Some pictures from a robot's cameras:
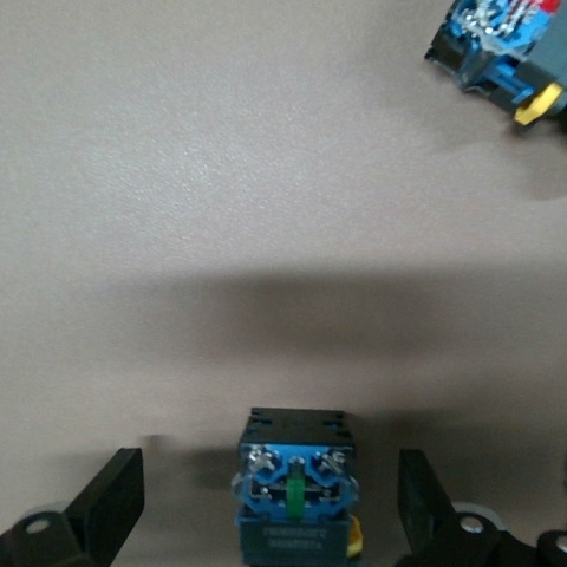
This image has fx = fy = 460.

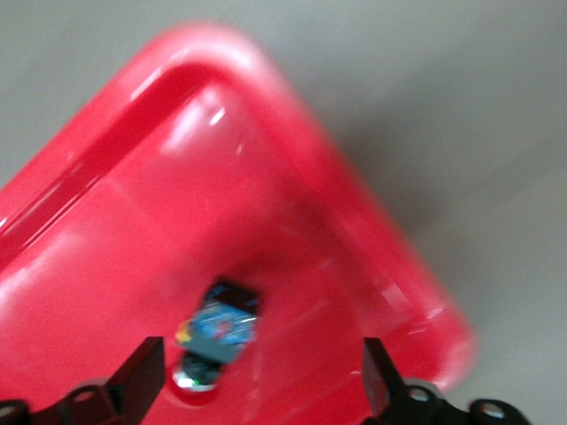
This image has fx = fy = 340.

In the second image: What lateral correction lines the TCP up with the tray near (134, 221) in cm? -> left by 8.6
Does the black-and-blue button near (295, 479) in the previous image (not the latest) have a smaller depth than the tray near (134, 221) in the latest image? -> yes
